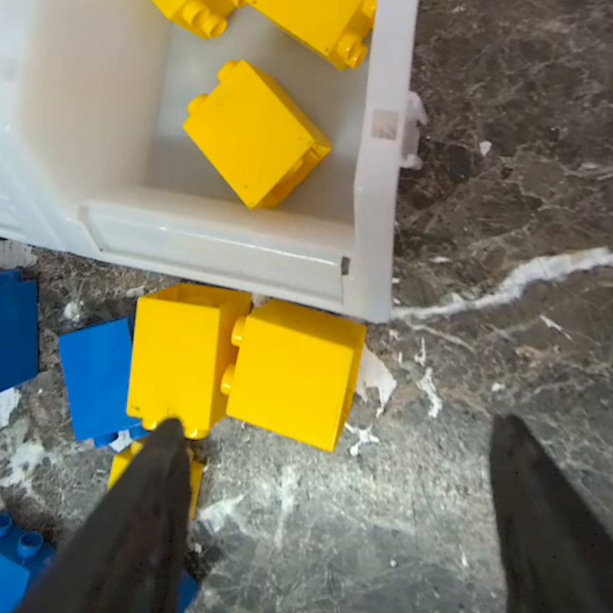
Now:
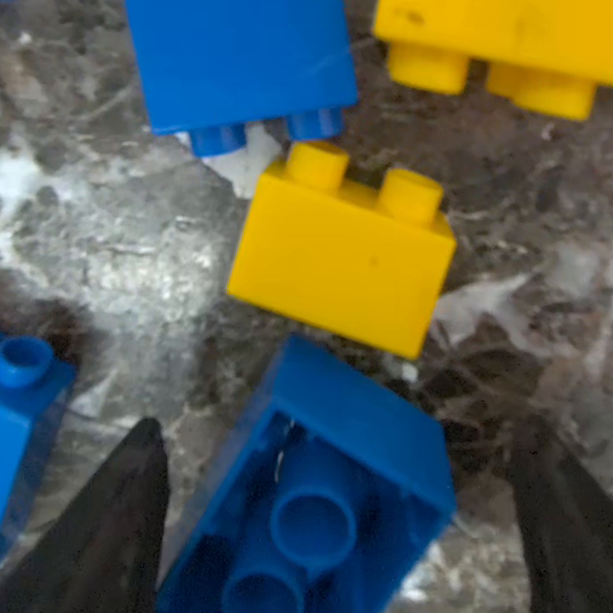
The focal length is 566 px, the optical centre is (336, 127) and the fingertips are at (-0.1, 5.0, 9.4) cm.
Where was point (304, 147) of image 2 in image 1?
[131, 442]
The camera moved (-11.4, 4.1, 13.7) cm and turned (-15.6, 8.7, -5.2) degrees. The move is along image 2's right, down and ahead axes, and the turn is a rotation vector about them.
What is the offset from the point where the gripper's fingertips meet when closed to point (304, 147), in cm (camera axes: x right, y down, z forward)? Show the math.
Same point in image 1: (131, 442)
Lens distortion: small
Corrected for the turn = (131, 442) rotated by (15.6, -8.7, 5.2) degrees = (34, 255)
Shift in x = 34 − 304 = -270 px
Pixels from centre = 34 − 336 = -302 px
Depth = (focal length × move right − pixels from centre × move ahead) / shift = (566 × (-11.4) − (-302) × 13.7) / (-270) = (-6452.4 − (-4137.4)) / (-270) = -2315 / (-270) = 8.6 cm
Right of the camera = (x − centre x) × depth / focal length = (304 − 336) × 8.6 / 566 = -0.5 cm
Down from the camera = (y − centre y) × depth / focal length = (147 − 127) × 8.6 / 566 = 0.3 cm
Offset = (right, down, depth) − fingertips = (-0.5, 0.3, 8.6) − (-0.1, 5.0, 9.4) = (-0.4, -4.7, -0.8) cm
Between the fingers? no
